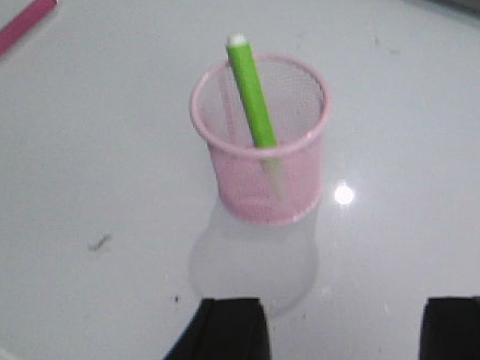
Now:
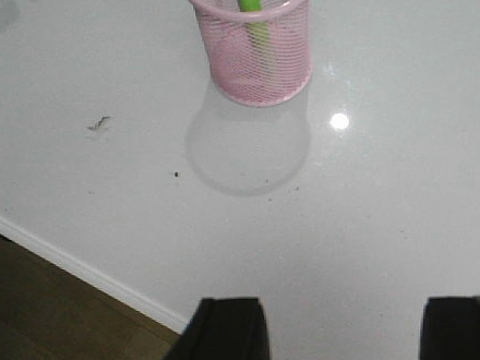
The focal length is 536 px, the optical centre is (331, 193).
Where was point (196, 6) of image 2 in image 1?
[209, 141]
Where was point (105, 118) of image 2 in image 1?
[106, 239]
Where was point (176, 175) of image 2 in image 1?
[176, 299]
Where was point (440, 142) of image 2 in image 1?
[453, 271]
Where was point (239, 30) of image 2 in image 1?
[251, 163]
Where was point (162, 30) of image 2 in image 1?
[172, 143]
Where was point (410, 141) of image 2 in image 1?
[422, 269]
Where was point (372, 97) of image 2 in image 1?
[383, 220]
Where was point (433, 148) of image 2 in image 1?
[447, 278]
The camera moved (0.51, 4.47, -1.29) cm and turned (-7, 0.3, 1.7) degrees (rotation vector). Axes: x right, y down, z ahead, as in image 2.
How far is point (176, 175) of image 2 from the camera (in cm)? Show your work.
Match in image 1: (176, 299)
Lens distortion: small
Without the rotation = (176, 299) rotated by (7, -0.3, -1.7) degrees = (178, 237)
Disparity in y = 237 - 175 = 62 px
Pixels from centre = 237 - 193 = 44 px
Depth = (focal length * move down - pixels from centre * move ahead) / disparity = (536 * 4.47 - 44 * (-1.29)) / 62 = (2395.92 - (-56.76)) / 62 = 2452.68 / 62 = 39.6 cm
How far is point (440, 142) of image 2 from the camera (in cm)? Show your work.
Match in image 1: (453, 271)
Lens distortion: small
Without the rotation = (453, 271) rotated by (7, -0.3, -1.7) degrees = (450, 201)
Disparity in y = 201 - 142 = 59 px
Pixels from centre = 201 - 193 = 8 px
Depth = (focal length * move down - pixels from centre * move ahead) / disparity = (536 * 4.47 - 8 * (-1.29)) / 59 = (2395.92 - (-10.32)) / 59 = 2406.24 / 59 = 40.8 cm
